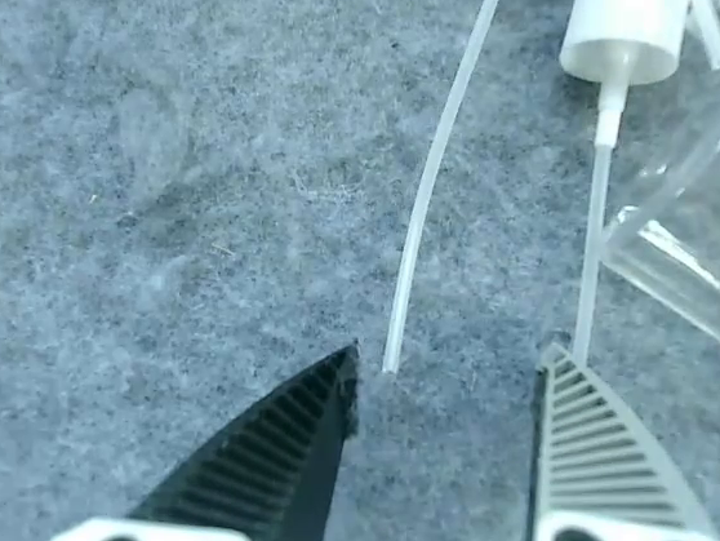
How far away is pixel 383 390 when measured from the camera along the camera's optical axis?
0.152m

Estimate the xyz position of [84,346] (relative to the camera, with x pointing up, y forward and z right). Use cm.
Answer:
(-2.1, 16.2, -7.5)

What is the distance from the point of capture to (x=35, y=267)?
0.166 m

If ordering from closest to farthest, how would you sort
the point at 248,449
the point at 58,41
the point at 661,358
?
the point at 248,449 → the point at 661,358 → the point at 58,41

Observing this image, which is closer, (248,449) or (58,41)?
(248,449)

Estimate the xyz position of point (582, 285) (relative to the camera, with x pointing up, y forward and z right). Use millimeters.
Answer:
(-4, 148, 57)

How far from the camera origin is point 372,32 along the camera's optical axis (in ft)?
0.529

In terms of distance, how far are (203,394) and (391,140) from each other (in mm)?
85

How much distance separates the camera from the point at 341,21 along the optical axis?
0.535ft

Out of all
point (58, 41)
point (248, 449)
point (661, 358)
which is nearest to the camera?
point (248, 449)

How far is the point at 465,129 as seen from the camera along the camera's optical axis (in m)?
0.156

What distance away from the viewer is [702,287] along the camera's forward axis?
0.476 feet

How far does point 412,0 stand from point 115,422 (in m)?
0.142

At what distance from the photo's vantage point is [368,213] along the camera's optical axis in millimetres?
156

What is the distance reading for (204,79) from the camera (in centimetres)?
16.6

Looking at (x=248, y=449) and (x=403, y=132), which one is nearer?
(x=248, y=449)

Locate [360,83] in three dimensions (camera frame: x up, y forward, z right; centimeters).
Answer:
(5.1, 16.0, 0.0)

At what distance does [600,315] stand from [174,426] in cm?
11.5

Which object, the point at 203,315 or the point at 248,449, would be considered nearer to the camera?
the point at 248,449

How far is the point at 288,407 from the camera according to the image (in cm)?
10.9

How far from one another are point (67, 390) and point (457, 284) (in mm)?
110

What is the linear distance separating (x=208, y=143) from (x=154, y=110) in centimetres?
1.9

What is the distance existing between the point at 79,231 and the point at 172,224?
2.7 centimetres
